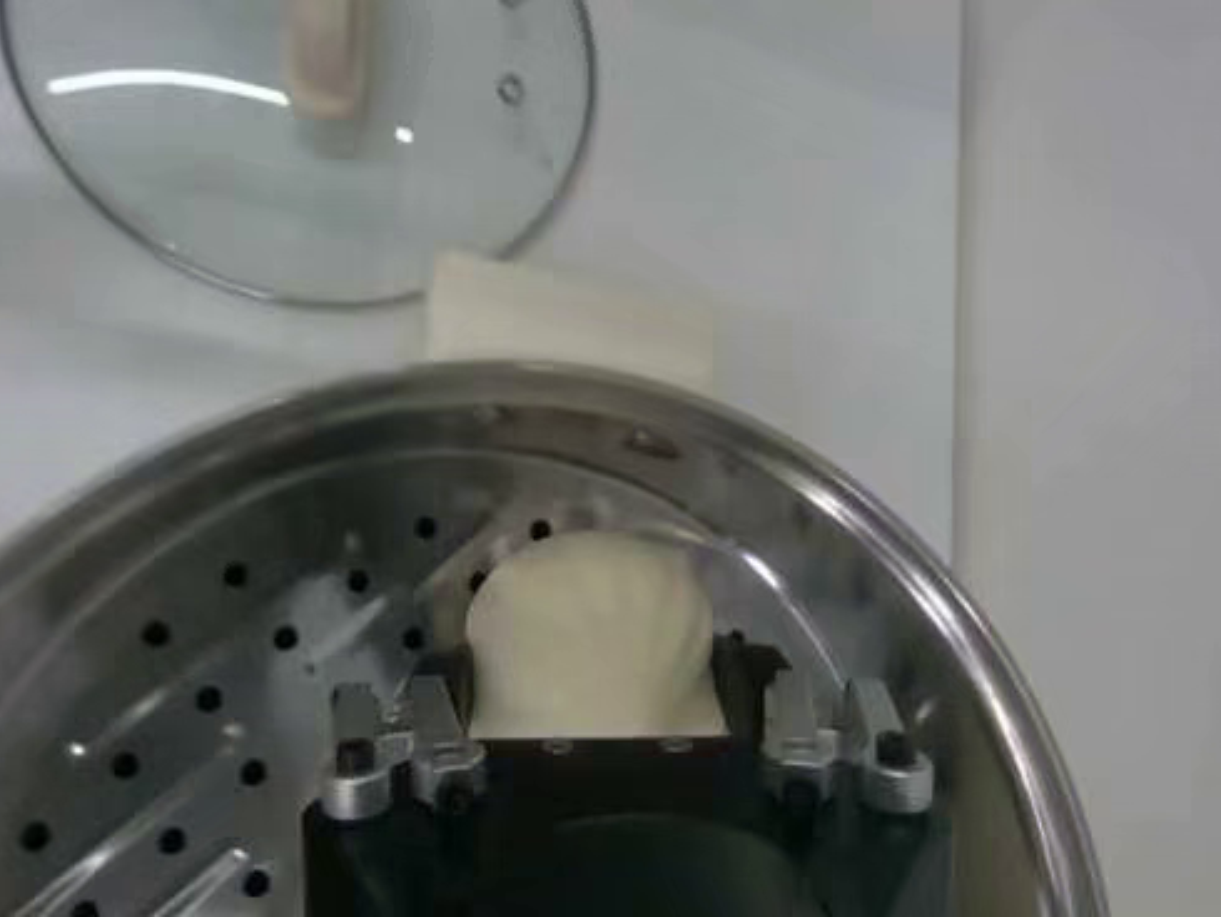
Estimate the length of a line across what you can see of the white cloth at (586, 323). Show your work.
True size ≈ 7.7 cm
Edges: (424, 304), (711, 339)
Size in the image = √((711 − 424)² + (339 − 304)²) = 289 px
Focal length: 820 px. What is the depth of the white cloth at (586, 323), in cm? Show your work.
Depth = focal length × true size ÷ size in the image = 820 × 7.7 ÷ 289 = 21.8 cm
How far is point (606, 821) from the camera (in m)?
0.138
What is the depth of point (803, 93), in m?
0.486
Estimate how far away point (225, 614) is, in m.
0.223
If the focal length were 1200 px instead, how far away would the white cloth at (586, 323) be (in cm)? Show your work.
Depth = focal length × true size ÷ size in the image = 1200 × 7.7 ÷ 289 = 32.0 cm
